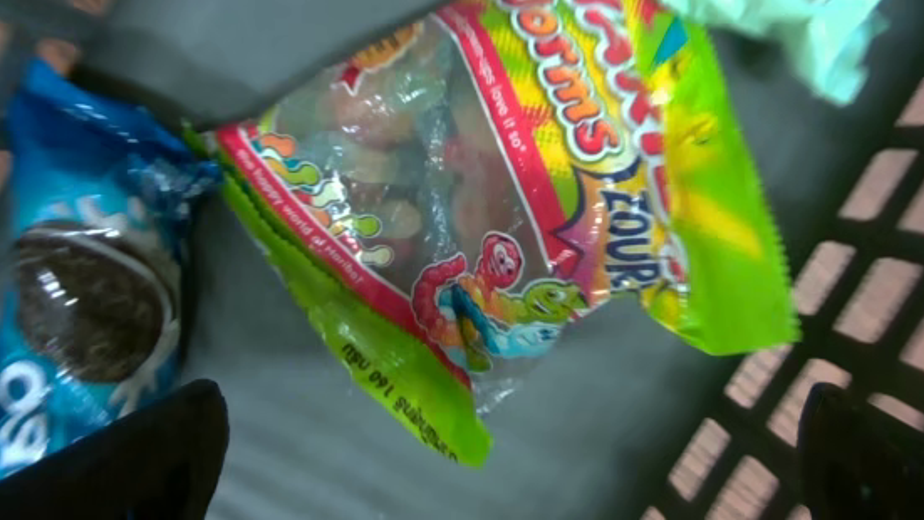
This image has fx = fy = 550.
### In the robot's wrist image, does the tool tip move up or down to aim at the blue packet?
Up.

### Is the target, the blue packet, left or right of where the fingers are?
Left.

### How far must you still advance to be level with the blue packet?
Approx. 6.6 cm.

